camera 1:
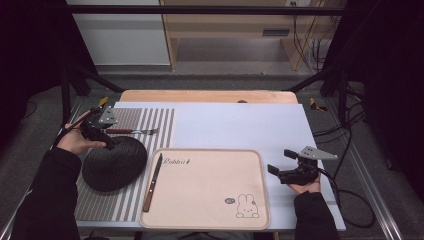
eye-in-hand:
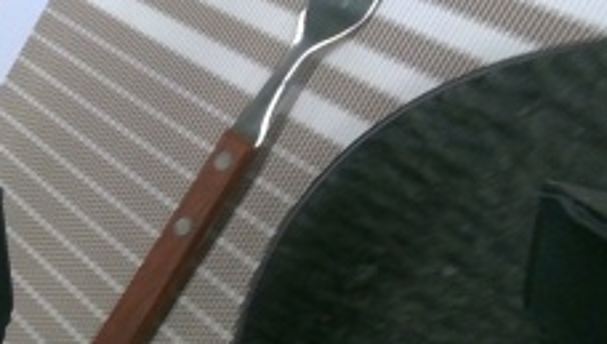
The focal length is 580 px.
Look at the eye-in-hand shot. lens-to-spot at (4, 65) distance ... 25.3 centimeters
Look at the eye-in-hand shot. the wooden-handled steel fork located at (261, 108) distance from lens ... 20.6 centimeters
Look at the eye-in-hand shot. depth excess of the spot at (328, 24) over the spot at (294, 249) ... 3.6 centimeters
